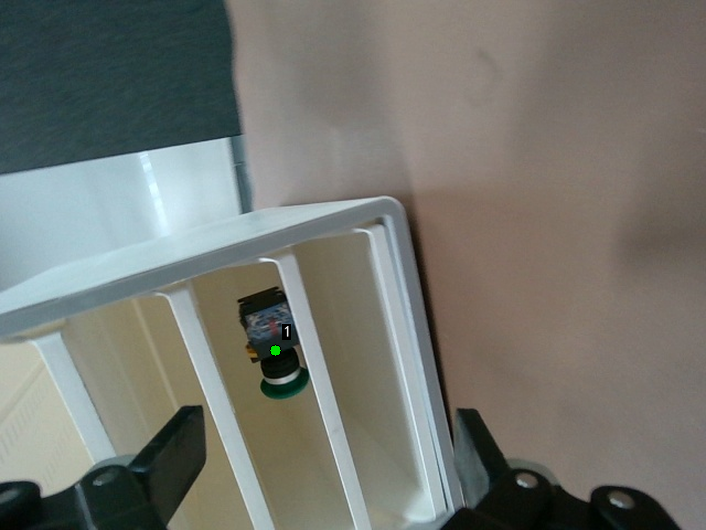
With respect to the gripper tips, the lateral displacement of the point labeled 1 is 0.05 m left.
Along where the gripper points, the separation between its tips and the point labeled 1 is 0.15 m.
